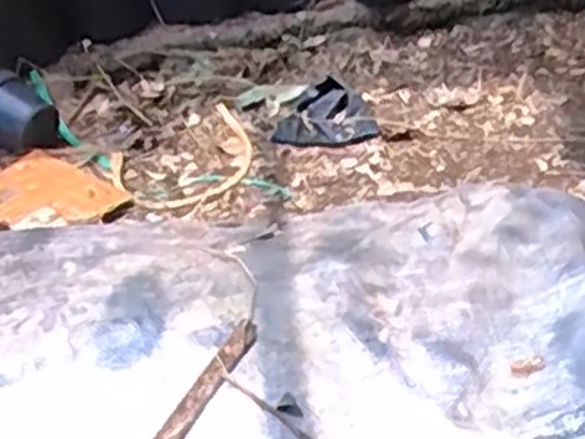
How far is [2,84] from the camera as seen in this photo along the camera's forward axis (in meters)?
1.325

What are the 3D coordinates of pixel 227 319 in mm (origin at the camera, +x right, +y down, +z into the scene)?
(-50, 78, 689)

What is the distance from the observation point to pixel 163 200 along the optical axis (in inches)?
48.21

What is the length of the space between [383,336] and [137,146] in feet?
2.440

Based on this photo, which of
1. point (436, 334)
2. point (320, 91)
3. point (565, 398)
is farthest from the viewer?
point (320, 91)

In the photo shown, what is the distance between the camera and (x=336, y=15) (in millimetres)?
1486

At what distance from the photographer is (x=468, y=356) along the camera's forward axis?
672 millimetres

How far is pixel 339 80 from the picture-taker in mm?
1386

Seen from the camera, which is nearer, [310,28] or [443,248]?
[443,248]

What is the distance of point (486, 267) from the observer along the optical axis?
0.750 m

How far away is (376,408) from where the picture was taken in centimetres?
64.4

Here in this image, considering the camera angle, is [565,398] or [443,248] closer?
[565,398]

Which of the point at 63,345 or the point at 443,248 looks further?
the point at 443,248

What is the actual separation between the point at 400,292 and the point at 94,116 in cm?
85.4

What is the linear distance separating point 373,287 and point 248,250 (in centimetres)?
12.5

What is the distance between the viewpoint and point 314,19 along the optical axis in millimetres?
1484

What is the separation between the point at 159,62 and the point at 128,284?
2.583 ft

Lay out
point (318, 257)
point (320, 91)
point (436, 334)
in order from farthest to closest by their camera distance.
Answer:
point (320, 91) > point (318, 257) > point (436, 334)

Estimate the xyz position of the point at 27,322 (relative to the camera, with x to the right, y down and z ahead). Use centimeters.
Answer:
(-20.7, 8.0, 69.8)

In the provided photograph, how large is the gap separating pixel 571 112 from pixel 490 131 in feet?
0.436

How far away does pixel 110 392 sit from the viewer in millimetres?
639

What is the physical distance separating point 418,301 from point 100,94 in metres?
0.870

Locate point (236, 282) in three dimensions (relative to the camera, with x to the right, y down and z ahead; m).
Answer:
(-0.046, 0.053, 0.734)
